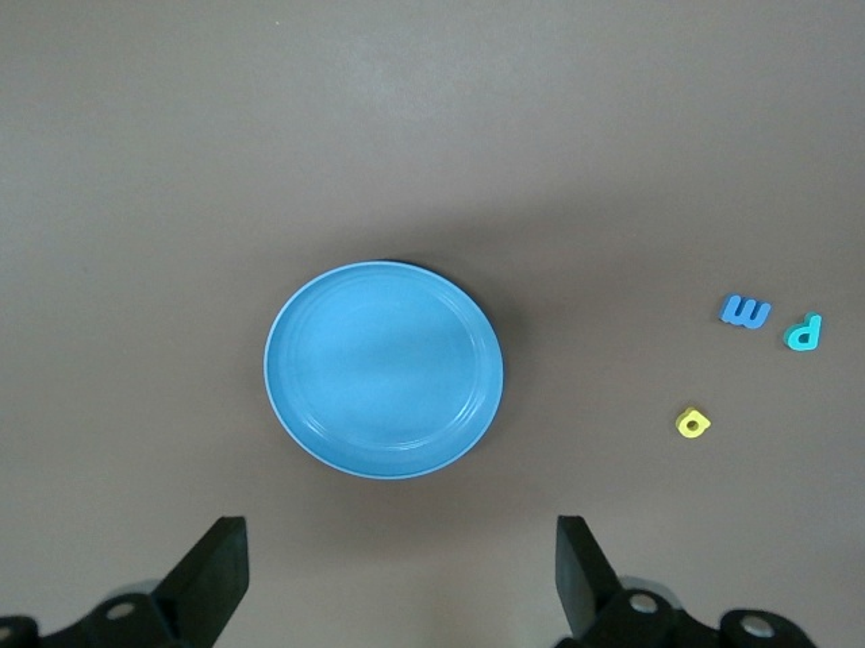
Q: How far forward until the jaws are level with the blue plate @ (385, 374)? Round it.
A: 29 cm
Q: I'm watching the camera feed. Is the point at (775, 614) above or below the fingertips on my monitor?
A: below
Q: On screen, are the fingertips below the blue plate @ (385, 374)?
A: yes
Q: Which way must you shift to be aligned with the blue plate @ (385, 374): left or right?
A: left
